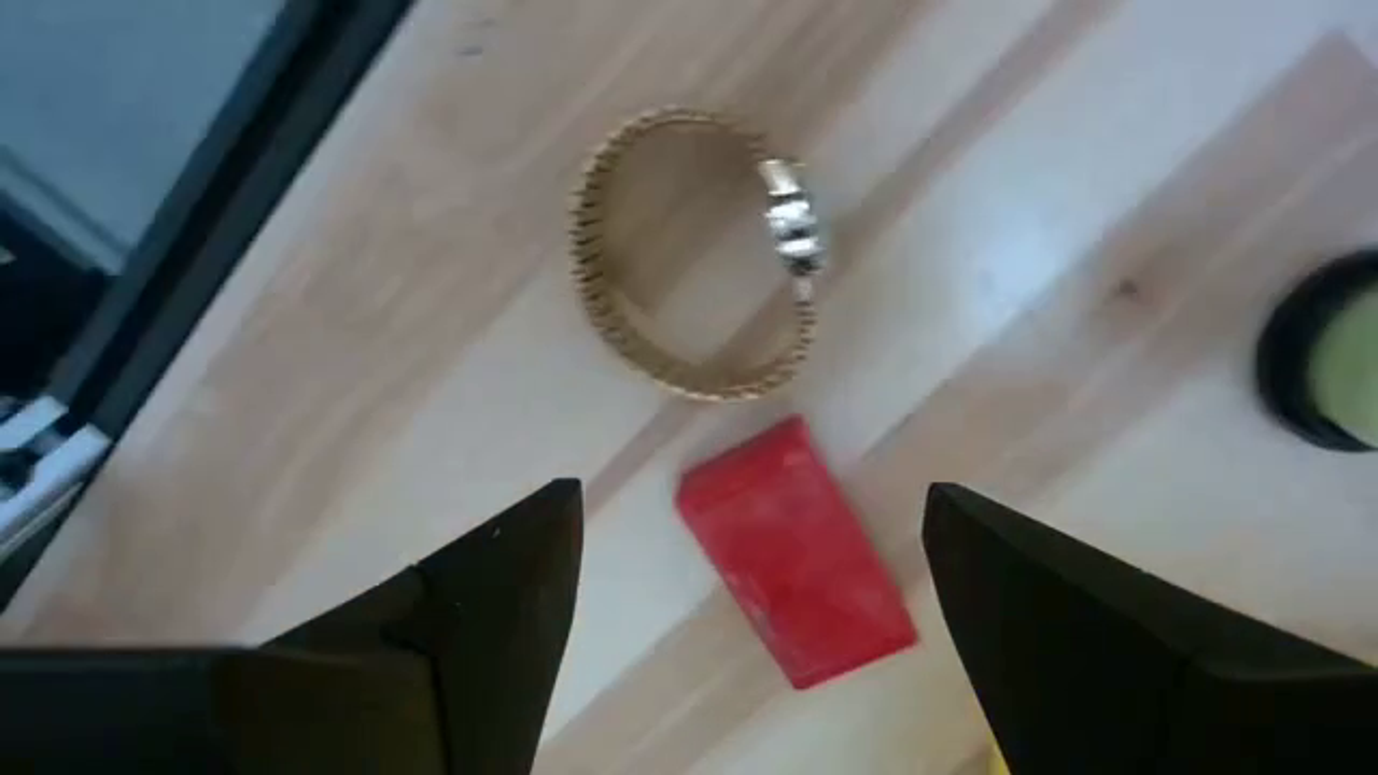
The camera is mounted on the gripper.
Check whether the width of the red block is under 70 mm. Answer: Yes.
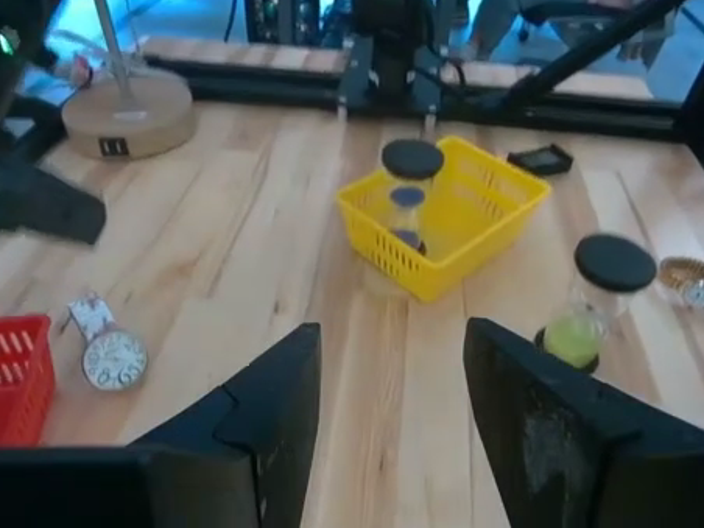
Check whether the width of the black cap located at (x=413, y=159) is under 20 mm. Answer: No.
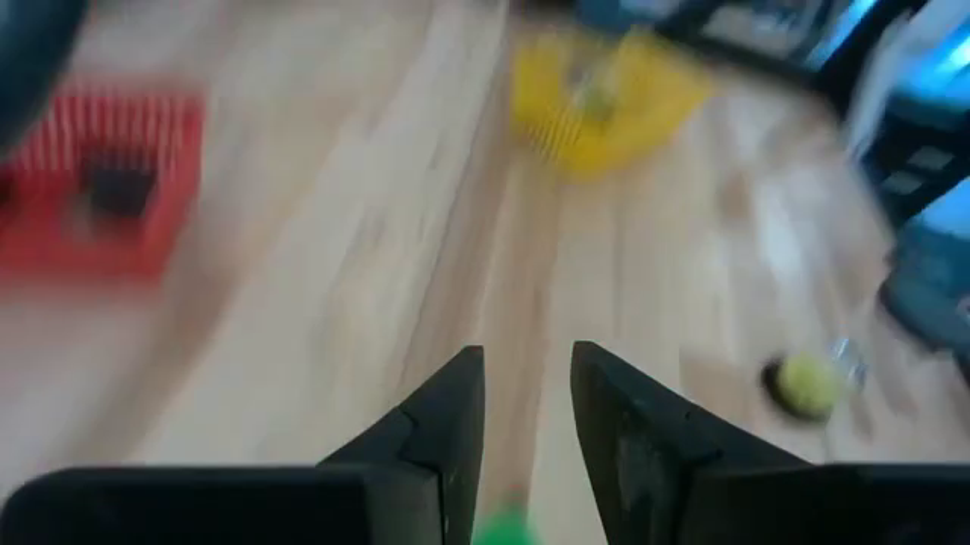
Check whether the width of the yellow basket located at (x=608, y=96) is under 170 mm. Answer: Yes.
